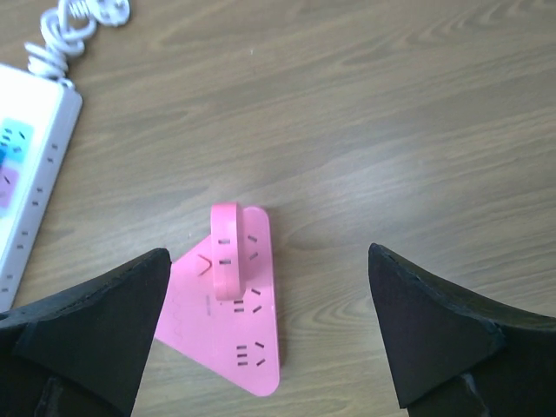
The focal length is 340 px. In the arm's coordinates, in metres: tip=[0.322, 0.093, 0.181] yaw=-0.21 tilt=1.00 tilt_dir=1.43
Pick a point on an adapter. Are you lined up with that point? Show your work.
Adapter: at (41, 103)
Spot straight below the gripper: (294, 253)
Offset right in the image ~ -0.215 m
Offset up in the image ~ 0.133 m
Image right, in the arm's axes = (cos(yaw), sin(yaw)) = (cos(-0.21), sin(-0.21)) = (0.978, -0.208)
Image up, in the arm's axes = (-sin(yaw), cos(yaw)) = (0.208, 0.978)
Move = offset right * image right + offset up * image up = -0.215 * (0.978, -0.208) + 0.133 * (0.208, 0.978) = (-0.183, 0.175) m
New position = tip + move = (0.322, 0.093) + (-0.183, 0.175) = (0.139, 0.268) m
Length of the move = sqrt((-0.183)**2 + 0.175**2) = 0.253 m
Lined up (within 0.02 m)? 0.253 >= 0.02, so no
